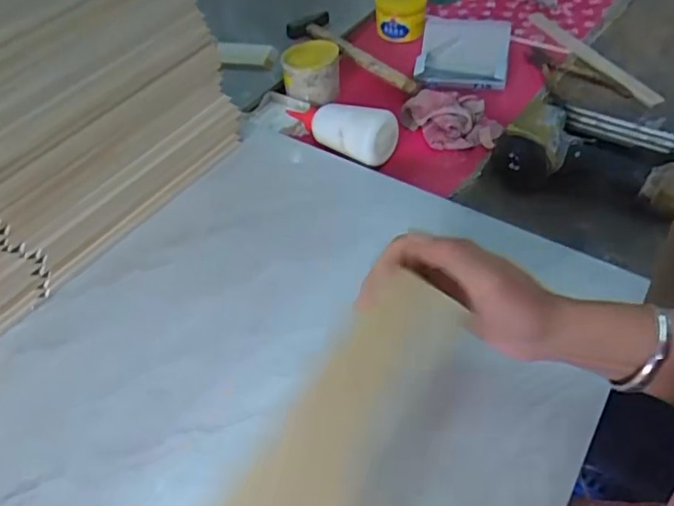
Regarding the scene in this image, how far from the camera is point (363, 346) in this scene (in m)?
0.36

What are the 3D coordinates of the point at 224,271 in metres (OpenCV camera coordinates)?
(-0.111, 0.018, 0.525)

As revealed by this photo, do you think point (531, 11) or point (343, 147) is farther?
point (531, 11)

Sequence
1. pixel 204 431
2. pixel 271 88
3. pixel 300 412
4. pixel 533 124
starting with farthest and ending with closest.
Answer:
pixel 271 88 → pixel 533 124 → pixel 204 431 → pixel 300 412

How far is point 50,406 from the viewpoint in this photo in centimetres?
43.6

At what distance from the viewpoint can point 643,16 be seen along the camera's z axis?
2.665ft

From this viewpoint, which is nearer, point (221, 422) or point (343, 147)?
point (221, 422)

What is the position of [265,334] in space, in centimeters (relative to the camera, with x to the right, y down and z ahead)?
(-6.4, 7.3, 47.6)

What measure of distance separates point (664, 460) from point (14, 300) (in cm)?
91.1

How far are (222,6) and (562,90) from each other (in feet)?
2.25

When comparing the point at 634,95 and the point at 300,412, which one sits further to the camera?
the point at 634,95

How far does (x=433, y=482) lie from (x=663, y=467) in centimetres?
65.8

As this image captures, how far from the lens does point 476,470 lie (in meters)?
0.37

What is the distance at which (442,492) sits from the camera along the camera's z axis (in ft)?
1.20

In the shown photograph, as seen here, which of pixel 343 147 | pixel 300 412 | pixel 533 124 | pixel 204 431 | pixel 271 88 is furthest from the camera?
pixel 271 88

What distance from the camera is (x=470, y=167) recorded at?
0.64 metres

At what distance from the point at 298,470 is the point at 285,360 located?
0.372 feet

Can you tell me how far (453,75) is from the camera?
0.75 metres

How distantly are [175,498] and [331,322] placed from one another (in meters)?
0.18

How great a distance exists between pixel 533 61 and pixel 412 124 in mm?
233

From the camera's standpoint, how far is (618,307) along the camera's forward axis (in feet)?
1.16

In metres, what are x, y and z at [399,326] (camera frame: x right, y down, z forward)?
(0.041, 0.048, 0.351)

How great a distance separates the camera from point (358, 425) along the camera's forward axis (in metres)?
0.37
